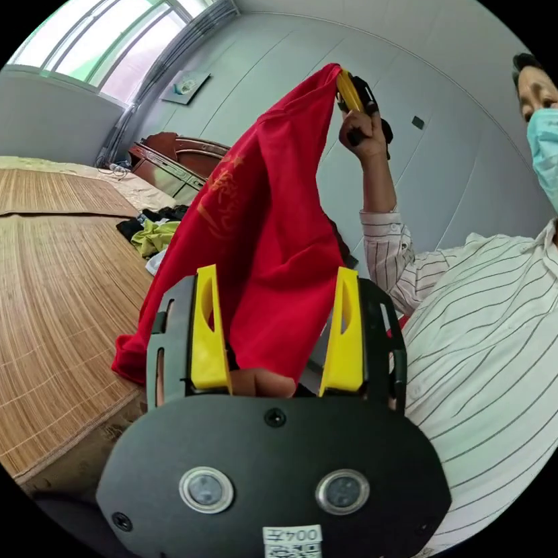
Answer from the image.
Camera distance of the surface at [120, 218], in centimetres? 78.3 centimetres
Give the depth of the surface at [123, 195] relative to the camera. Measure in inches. 40.8 inches
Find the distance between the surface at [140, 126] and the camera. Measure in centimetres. 164.9 centimetres
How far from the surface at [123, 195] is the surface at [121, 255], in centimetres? 87.8 centimetres
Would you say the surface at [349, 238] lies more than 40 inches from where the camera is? yes
